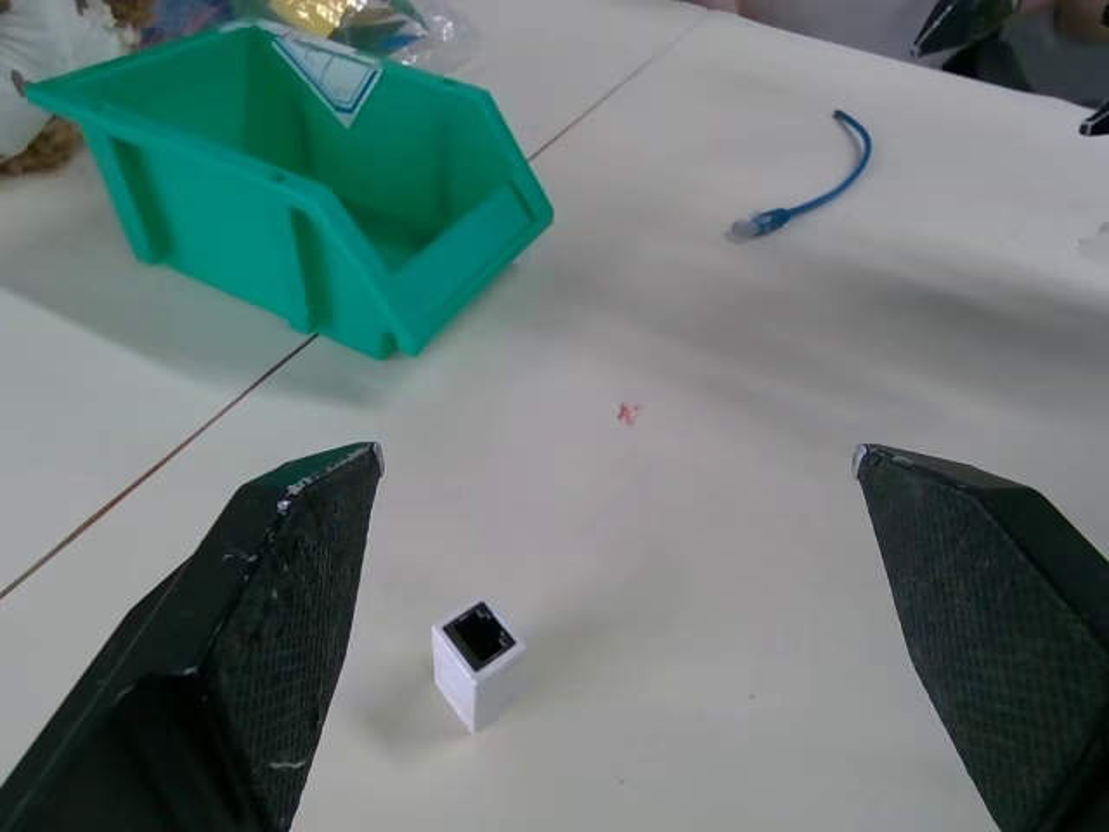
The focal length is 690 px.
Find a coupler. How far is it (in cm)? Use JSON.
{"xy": [477, 663], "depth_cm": 17.9}
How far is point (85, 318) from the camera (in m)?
0.30
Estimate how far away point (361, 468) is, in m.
0.10
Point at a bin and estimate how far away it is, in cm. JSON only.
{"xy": [295, 193], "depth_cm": 23.4}
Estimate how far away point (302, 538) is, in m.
0.07
